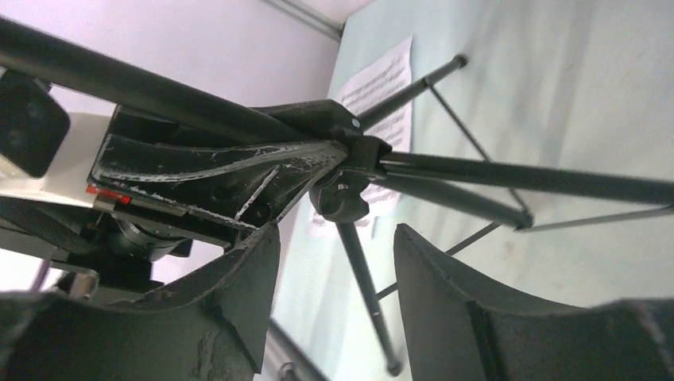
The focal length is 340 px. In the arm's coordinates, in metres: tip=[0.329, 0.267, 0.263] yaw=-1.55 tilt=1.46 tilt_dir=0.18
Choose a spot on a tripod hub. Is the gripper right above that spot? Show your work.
Tripod hub: pixel (342, 199)
Spot straight below the gripper: (598, 290)
Offset right in the image ~ -0.025 m
Offset up in the image ~ 0.031 m
Image right, in the arm's axes = (cos(yaw), sin(yaw)) = (cos(-1.55), sin(-1.55)) = (0.021, -1.000)
Image up, in the arm's axes = (-sin(yaw), cos(yaw)) = (1.000, 0.021)
Move = offset right * image right + offset up * image up = -0.025 * (0.021, -1.000) + 0.031 * (1.000, 0.021) = (0.030, 0.026) m
Target = tip + move = (0.329, 0.267) + (0.030, 0.026) = (0.359, 0.293) m
Length of the move = sqrt(0.030**2 + 0.026**2) = 0.040 m
Lined up (within 0.02 m)? 0.040 >= 0.02, so no
